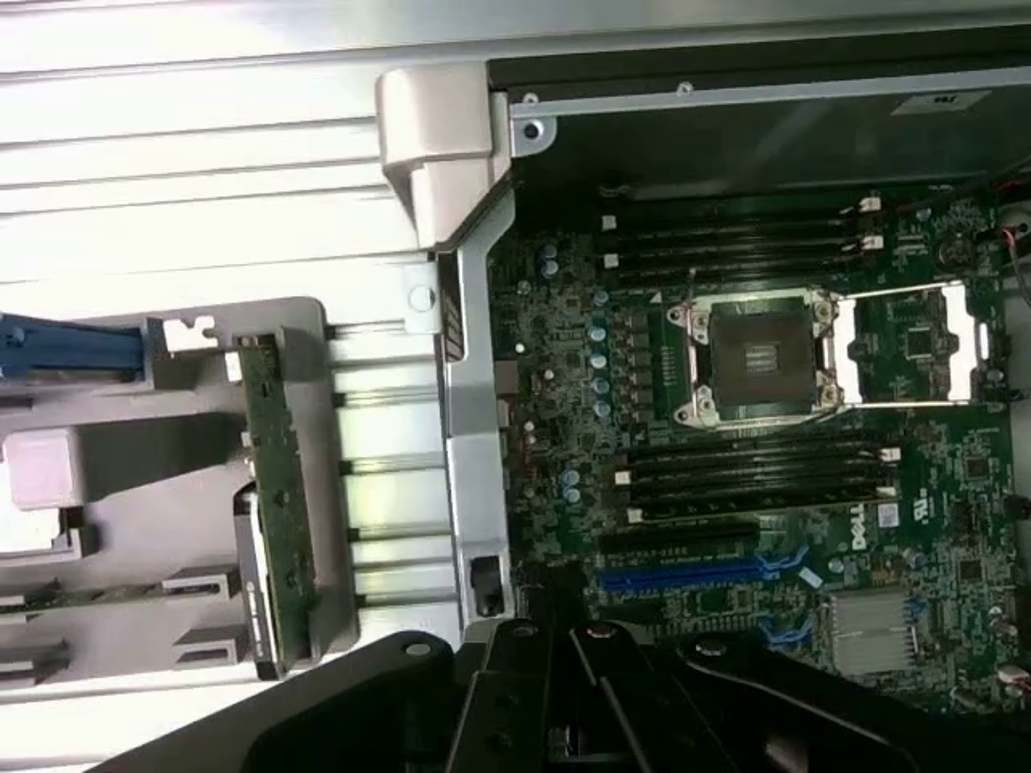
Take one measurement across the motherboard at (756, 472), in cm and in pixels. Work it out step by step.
Physical span ≈ 24.7 cm
Opposite edges: (746, 198), (762, 636)
Span in pixels = √((762 - 746)² + (636 - 198)²) = 438 px
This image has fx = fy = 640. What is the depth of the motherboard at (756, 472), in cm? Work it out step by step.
Distance from the camera = focal length × physical span / span in pixels = 640 × 24.7 / 438 = 36.1 cm
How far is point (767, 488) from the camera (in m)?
0.355
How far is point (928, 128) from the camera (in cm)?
27.1
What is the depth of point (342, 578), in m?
0.369
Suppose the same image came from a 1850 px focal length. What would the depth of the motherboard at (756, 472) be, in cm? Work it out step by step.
Distance from the camera = focal length × physical span / span in pixels = 1850 × 24.7 / 438 = 104.3 cm
